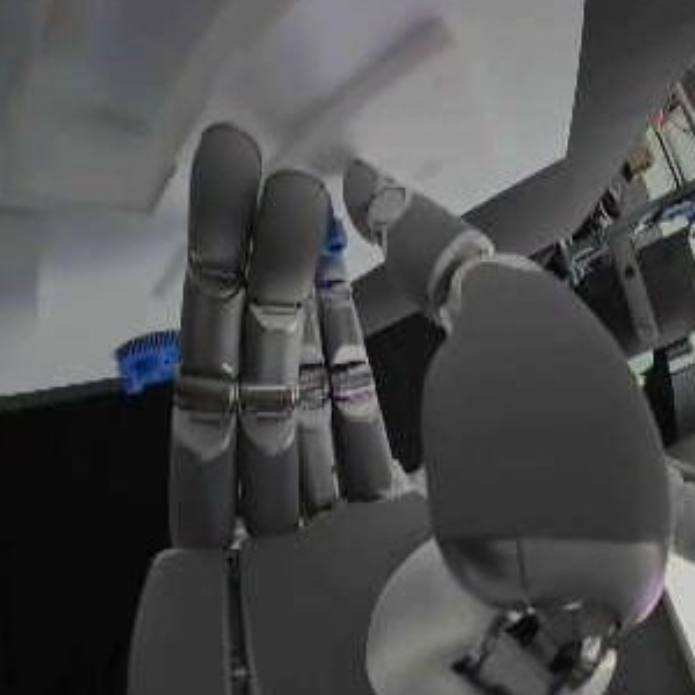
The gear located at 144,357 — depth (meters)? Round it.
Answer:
0.23m
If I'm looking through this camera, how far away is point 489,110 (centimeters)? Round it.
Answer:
11cm
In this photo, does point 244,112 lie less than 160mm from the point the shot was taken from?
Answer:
Yep
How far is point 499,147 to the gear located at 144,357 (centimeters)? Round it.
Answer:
28cm
